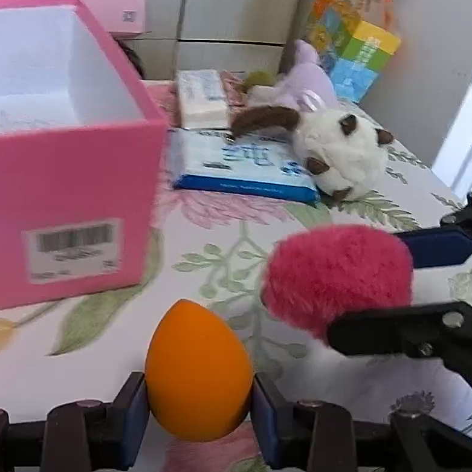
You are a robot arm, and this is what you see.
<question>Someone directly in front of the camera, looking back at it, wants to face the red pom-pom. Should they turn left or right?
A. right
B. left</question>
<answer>B.</answer>
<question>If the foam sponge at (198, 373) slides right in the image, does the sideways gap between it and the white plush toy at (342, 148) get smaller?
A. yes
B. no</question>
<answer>A.</answer>
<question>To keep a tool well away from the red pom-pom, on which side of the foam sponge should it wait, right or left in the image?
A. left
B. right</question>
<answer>A.</answer>
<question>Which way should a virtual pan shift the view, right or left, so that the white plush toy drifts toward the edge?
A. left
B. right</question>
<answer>A.</answer>
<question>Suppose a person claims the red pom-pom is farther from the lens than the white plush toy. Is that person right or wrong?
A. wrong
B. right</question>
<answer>A.</answer>
